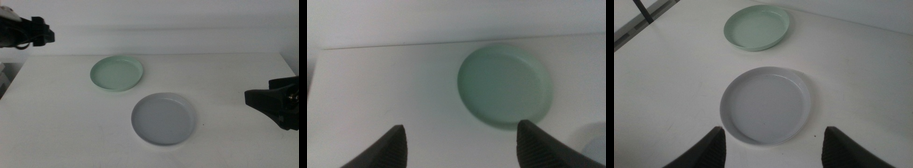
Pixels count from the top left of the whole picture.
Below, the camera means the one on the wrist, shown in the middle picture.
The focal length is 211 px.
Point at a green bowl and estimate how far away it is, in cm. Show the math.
Position in the image: (505, 84)
Edges: (463, 62), (547, 112)
Span in pixels = √((547 - 463)² + (112 - 62)²) = 98 px
True span ≈ 19.4 cm
Distance = focal length · true span / span in pixels = 211 · 19.4 / 98 = 41.8 cm
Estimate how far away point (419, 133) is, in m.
0.378
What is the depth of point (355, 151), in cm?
35.6
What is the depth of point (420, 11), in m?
0.400
